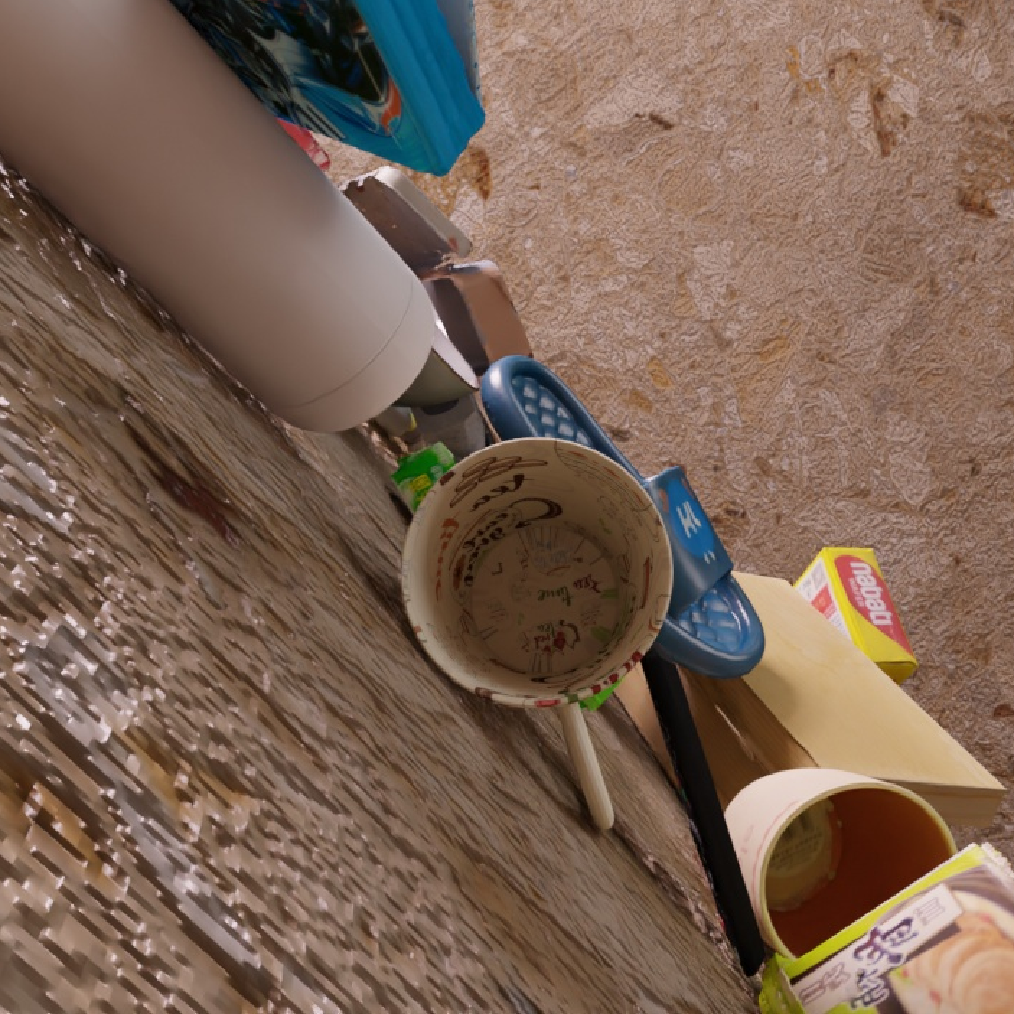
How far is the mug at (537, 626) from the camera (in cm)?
43.6
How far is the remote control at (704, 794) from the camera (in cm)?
47.0
